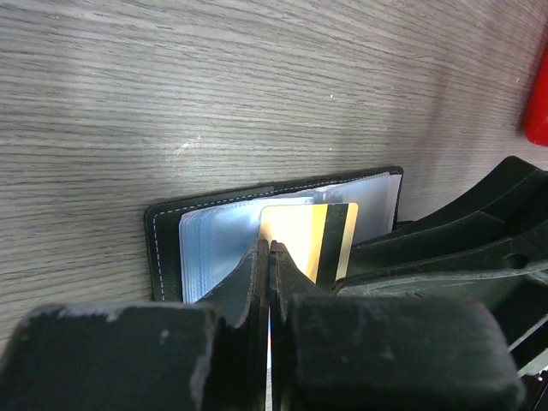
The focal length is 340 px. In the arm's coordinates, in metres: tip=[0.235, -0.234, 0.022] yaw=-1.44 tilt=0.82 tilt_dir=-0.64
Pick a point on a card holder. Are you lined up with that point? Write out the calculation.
Card holder: pixel (163, 217)
Going straight down, the gripper lands at: (253, 240)
Gap right in the image ~ -0.043 m
Gap up in the image ~ 0.022 m
Image right, in the arm's axes = (cos(yaw), sin(yaw)) = (cos(-1.44), sin(-1.44)) = (0.130, -0.991)
Image up, in the arm's axes = (-sin(yaw), cos(yaw)) = (0.991, 0.130)
Move = gap right * image right + gap up * image up = -0.043 * (0.130, -0.991) + 0.022 * (0.991, 0.130) = (0.016, 0.045) m
Goal = tip + move = (0.235, -0.234) + (0.016, 0.045) = (0.251, -0.189) m
Distance to move = sqrt(0.016**2 + 0.045**2) = 0.048 m
Lined up (within 0.02 m)? 0.048 >= 0.02, so no
